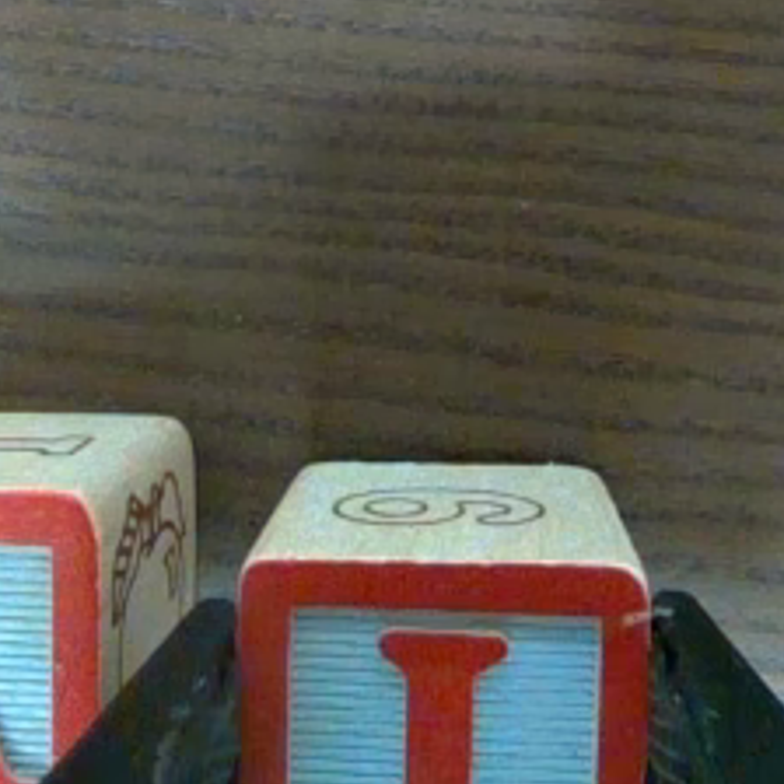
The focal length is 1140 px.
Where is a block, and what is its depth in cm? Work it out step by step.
Position in the image: (446, 593)
Edge pixels: (243, 679), (649, 679)
Size in the image = 649 - 243 = 406 px
True size: about 3.0 cm
Depth = focal length * true size / size in the image = 1140 * 3.0 / 406 = 8.4 cm
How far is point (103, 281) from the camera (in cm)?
11.6
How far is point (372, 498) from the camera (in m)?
0.101
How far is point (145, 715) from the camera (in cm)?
7.6
